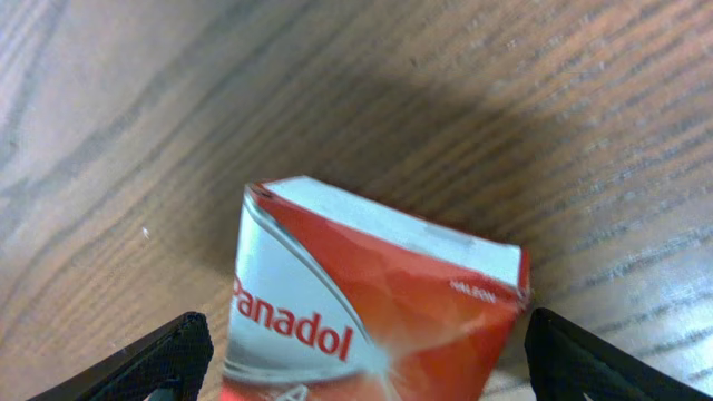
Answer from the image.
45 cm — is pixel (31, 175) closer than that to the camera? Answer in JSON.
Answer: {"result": true}
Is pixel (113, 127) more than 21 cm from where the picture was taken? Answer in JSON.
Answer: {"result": false}
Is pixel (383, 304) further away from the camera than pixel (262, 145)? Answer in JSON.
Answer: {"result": false}
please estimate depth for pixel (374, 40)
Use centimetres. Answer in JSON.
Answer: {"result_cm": 11.1}
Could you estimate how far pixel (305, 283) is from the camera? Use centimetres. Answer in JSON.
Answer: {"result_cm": 8.6}
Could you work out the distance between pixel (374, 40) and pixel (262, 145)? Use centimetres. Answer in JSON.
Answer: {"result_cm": 5.4}
